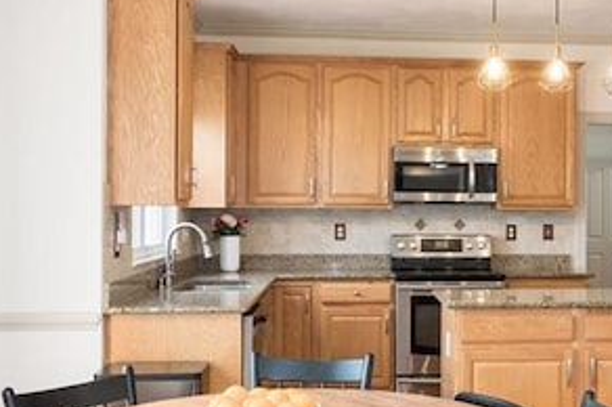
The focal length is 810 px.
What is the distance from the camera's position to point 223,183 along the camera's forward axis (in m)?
5.15

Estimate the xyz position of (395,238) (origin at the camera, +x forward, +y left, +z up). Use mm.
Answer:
(5867, -659, -255)

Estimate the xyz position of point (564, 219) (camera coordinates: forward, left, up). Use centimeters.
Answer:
(594, -197, -12)

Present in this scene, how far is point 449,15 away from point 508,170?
1159mm

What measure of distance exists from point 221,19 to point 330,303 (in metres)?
2.07

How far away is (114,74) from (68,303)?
1004 millimetres

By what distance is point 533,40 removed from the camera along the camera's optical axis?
5854 millimetres

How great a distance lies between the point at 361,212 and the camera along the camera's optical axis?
238 inches

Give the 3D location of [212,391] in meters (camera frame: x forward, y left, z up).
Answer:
(3.54, 0.39, -0.81)

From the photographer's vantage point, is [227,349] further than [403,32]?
No

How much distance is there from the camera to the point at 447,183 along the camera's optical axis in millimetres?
5609

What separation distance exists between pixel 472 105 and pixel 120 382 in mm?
3804

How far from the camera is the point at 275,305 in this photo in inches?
212

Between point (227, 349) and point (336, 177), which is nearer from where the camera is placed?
point (227, 349)

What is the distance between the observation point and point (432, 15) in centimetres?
537

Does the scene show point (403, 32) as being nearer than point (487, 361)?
No

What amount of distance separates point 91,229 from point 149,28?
3.02ft

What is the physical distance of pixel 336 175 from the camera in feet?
18.8

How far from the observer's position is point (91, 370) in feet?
11.5

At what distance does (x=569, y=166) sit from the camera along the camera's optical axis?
18.4 feet

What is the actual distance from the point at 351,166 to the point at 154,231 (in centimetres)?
141
